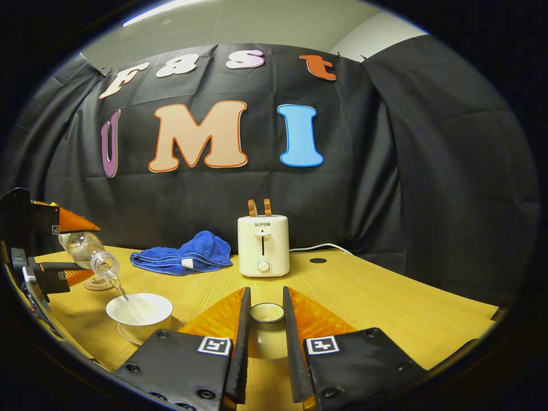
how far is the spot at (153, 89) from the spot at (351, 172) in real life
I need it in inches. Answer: 39.6 inches
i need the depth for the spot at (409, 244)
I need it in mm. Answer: 555 millimeters
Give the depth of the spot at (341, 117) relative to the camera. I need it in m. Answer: 0.694 meters
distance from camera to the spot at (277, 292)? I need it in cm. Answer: 35.6 centimeters
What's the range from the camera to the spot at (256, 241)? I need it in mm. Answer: 444 millimeters
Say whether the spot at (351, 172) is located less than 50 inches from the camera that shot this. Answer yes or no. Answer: Yes
